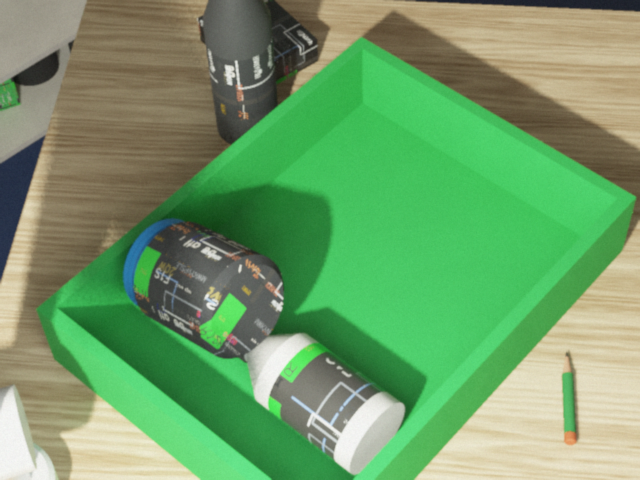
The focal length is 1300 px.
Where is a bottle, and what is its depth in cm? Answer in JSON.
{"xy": [323, 398], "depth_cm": 98.3}
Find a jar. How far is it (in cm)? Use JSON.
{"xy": [204, 287], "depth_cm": 96.7}
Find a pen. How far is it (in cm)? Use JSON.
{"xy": [568, 403], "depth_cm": 103.9}
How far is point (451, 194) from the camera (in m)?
1.182
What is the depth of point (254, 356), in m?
1.025
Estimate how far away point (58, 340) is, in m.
1.044
